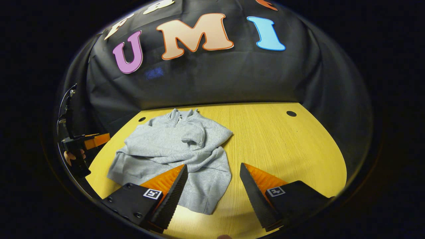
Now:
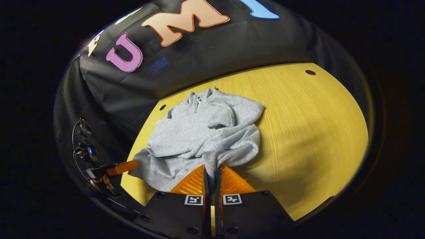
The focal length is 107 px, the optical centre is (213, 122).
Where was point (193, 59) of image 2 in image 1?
[187, 81]
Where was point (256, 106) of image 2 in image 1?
[225, 132]
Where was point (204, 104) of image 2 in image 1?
[183, 122]
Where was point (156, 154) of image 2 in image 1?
[131, 152]
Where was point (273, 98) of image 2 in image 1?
[242, 127]
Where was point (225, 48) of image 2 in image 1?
[216, 77]
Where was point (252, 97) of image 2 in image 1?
[225, 124]
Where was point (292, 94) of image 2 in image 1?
[261, 125]
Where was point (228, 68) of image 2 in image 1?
[213, 95]
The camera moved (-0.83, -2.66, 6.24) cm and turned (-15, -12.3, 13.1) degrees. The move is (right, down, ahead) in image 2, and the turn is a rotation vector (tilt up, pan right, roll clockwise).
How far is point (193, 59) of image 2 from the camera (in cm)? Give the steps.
Match in image 1: (187, 81)
Lens distortion: too large to triangulate
Depth ≈ 42.4 cm
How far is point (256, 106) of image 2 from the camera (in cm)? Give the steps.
Match in image 1: (225, 132)
Lens distortion: small
Without the rotation = (225, 132) rotated by (15, 12.3, -13.1) degrees = (248, 98)
Parallax in x = 248 − 256 = -8 px, too small to triangulate
Depth ≈ 28.2 cm
